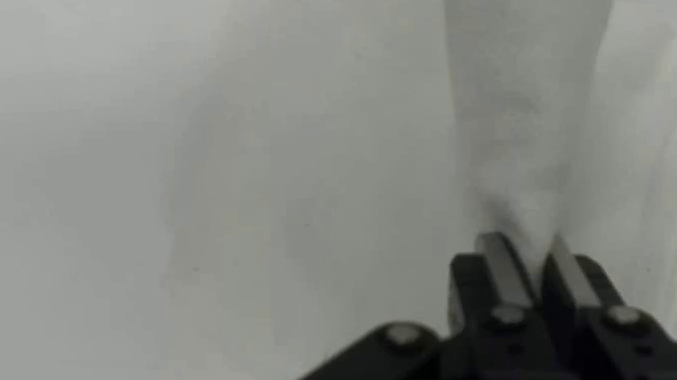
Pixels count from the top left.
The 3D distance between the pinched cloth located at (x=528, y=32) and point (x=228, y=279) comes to six inches.
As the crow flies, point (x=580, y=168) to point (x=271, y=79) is five inches.
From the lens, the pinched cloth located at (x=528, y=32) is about six inches away.
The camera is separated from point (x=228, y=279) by eleven inches.
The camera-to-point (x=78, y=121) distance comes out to ten inches.
